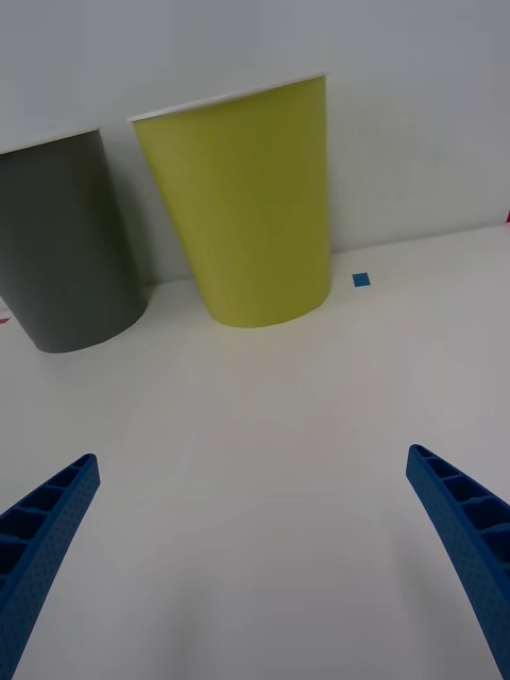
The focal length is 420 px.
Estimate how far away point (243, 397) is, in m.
0.37
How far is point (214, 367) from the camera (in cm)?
42.1
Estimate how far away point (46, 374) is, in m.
0.48
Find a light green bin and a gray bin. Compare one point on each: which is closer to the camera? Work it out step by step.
Light green bin: pixel (250, 207), depth ≈ 38.9 cm
Gray bin: pixel (68, 245), depth ≈ 45.1 cm
Depths: 38.9 < 45.1
Closer: light green bin
